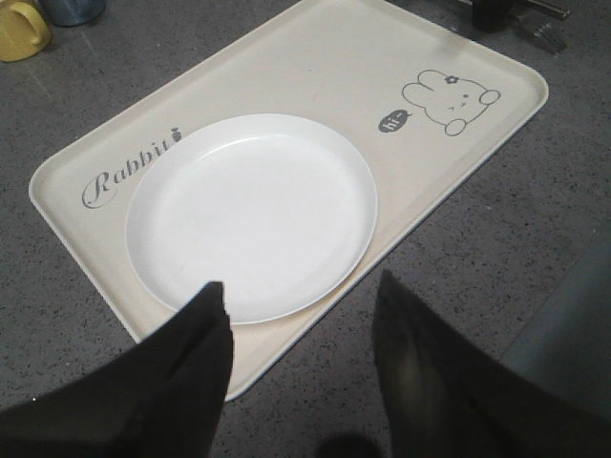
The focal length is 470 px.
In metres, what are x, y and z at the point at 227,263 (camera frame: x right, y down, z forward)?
(-0.056, 0.040, 0.336)

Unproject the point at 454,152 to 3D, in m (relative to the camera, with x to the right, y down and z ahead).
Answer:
(0.119, -0.045, 0.375)

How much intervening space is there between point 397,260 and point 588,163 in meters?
0.167

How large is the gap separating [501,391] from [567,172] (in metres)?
0.331

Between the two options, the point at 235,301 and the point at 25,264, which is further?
the point at 25,264

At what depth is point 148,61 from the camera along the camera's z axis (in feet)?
1.613

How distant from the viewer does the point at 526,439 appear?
0.061m

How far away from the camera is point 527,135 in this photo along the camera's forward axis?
1.240ft

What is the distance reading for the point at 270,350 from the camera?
299 mm

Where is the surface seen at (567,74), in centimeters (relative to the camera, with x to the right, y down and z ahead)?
(22.7, -11.6, 41.0)

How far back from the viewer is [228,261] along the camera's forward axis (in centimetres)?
33.7

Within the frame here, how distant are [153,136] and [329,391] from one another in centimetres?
27.0

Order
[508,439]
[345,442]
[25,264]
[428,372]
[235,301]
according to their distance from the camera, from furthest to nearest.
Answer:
[25,264], [235,301], [345,442], [428,372], [508,439]

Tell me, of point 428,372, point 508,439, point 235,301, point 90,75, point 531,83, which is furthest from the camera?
point 90,75

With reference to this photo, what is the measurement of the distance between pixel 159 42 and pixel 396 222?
1.108ft

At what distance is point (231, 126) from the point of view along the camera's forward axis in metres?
0.397

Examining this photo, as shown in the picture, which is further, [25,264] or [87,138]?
[87,138]

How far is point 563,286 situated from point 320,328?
0.523ft

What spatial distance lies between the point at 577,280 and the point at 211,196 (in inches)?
10.46

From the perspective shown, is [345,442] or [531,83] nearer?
[345,442]

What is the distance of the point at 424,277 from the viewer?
1.049ft

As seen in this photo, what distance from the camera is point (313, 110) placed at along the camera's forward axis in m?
0.421

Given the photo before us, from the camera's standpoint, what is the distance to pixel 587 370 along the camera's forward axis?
0.898 feet
